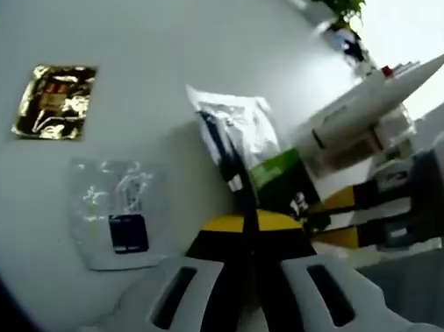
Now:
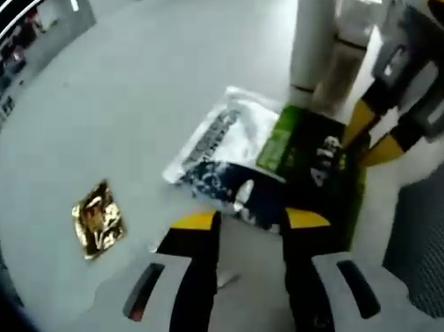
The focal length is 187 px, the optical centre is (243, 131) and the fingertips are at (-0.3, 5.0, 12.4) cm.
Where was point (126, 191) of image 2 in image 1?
[109, 98]
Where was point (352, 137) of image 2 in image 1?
[322, 209]
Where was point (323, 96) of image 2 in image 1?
[325, 157]
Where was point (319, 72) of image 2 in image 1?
[341, 140]
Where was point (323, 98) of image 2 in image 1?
[324, 158]
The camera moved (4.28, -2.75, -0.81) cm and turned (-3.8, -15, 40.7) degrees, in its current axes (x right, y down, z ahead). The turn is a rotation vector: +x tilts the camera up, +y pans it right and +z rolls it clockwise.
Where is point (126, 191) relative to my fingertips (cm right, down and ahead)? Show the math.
In image 1: (109, 98)
Lens distortion: too large to triangulate
Depth ≈ 13.8 cm
Right of the camera ≈ -10.5 cm
Down from the camera ≈ 5.4 cm
Offset = (right, down, depth) − fingertips = (-10.5, 5.4, 13.8) − (-0.3, 5.0, 12.4) = (-10.2, 0.4, 1.4) cm
Between the fingers? no
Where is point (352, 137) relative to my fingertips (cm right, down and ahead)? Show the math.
In image 1: (322, 209)
Lens distortion: too large to triangulate
Depth ≈ 13.3 cm
Right of the camera ≈ 8.8 cm
Down from the camera ≈ 0.4 cm
Offset = (right, down, depth) − fingertips = (8.8, 0.4, 13.3) − (-0.3, 5.0, 12.4) = (9.1, -4.6, 0.9) cm
Between the fingers? no
